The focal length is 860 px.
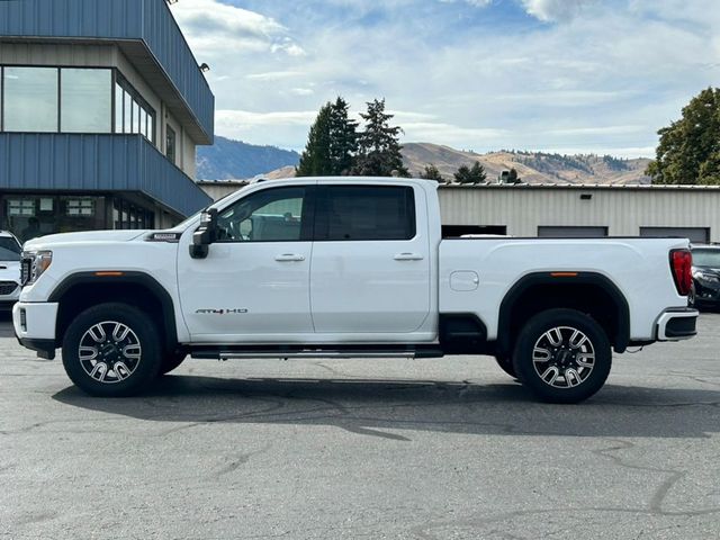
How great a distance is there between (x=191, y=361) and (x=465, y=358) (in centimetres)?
362

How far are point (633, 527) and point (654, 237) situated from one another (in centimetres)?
395

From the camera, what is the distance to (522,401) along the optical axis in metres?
8.10

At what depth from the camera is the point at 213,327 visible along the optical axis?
25.8 ft

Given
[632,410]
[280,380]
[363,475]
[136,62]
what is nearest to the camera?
[363,475]

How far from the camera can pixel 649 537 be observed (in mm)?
4301

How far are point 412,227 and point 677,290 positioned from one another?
8.11 ft

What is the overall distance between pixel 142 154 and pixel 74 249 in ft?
44.3

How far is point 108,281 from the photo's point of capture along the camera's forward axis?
789cm

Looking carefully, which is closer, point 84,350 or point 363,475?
point 363,475

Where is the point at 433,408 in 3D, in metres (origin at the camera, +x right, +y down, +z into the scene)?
(0.66, 1.24, 7.67)

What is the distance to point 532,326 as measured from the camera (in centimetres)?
782

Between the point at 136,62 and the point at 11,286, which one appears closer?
the point at 11,286

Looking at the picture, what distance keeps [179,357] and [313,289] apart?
2.07 m

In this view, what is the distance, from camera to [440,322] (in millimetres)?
7828

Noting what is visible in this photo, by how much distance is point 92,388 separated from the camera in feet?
25.9

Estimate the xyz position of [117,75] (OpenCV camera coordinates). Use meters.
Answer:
(-6.01, -4.81, 21.23)

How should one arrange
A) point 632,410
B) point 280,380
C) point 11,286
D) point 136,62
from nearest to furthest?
point 632,410 < point 280,380 < point 11,286 < point 136,62

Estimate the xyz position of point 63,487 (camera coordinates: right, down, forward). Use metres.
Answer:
(-1.76, 1.29, 5.09)

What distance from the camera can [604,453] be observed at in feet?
19.7

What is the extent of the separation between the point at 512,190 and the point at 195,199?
1465 centimetres

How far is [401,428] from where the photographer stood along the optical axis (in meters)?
6.82

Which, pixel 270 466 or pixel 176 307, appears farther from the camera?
pixel 176 307
